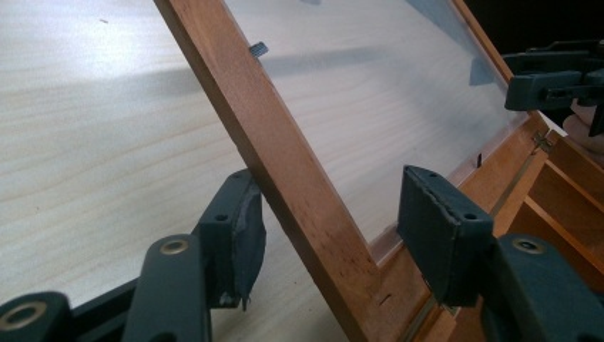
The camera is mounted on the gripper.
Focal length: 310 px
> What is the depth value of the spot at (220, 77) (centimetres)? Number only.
8.3
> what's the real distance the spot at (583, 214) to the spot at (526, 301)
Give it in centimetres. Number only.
20.1
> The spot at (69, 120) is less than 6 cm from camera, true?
No.
